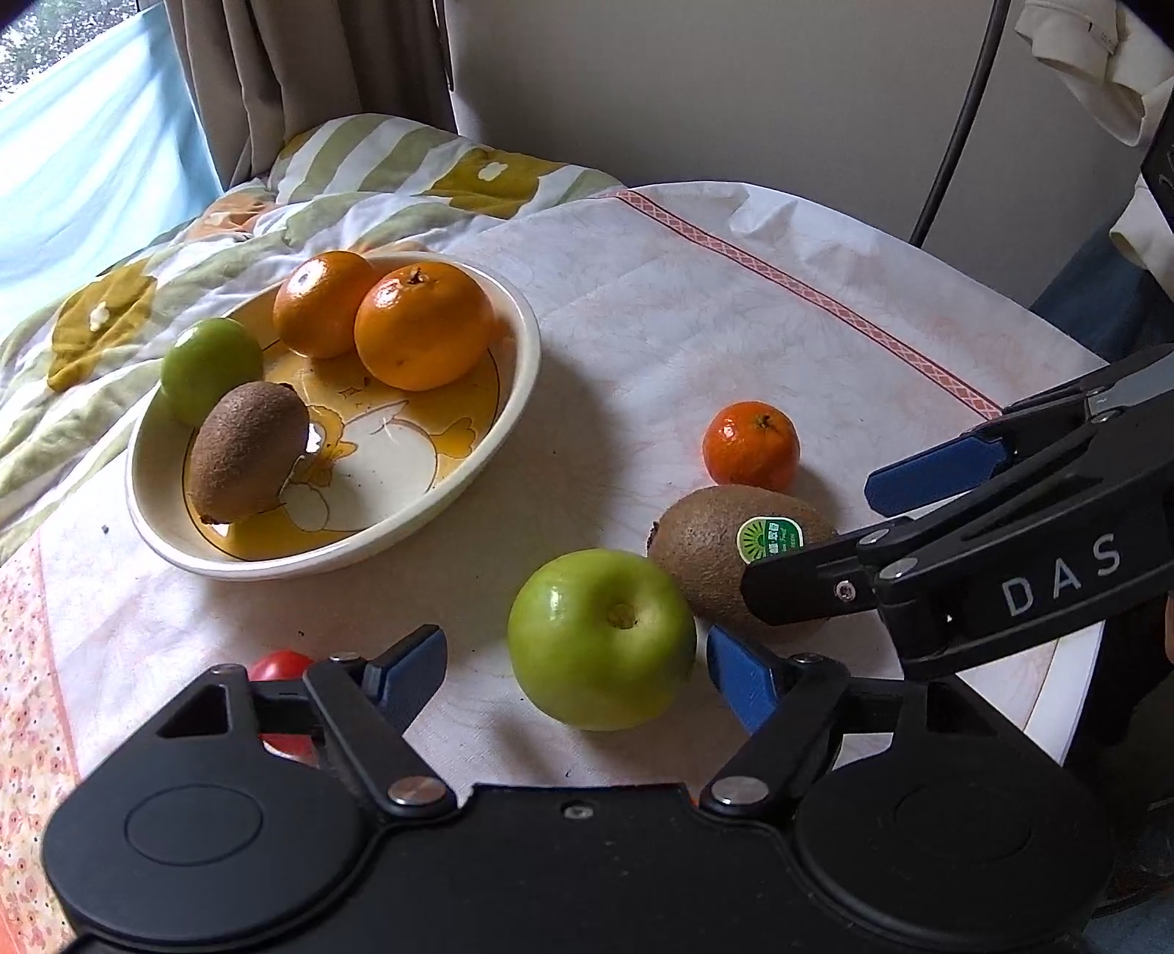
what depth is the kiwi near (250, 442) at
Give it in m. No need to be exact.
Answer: 0.17 m
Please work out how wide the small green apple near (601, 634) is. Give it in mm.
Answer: 49 mm
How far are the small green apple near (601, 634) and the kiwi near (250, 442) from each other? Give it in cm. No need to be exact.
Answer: 14 cm
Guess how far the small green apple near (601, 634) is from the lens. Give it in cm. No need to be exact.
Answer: 13 cm
